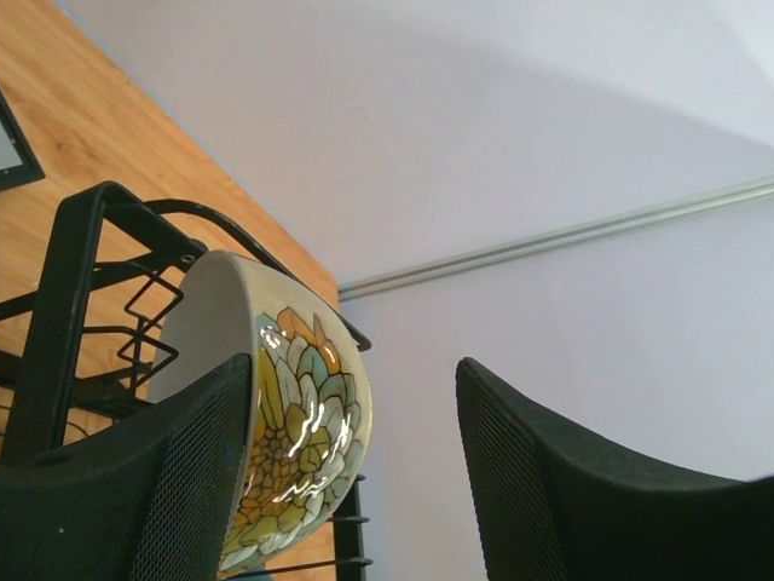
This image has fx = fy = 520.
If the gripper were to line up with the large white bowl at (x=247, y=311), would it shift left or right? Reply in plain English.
Looks like left.
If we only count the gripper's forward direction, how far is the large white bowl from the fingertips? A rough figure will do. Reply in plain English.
15 mm in the pointing direction.
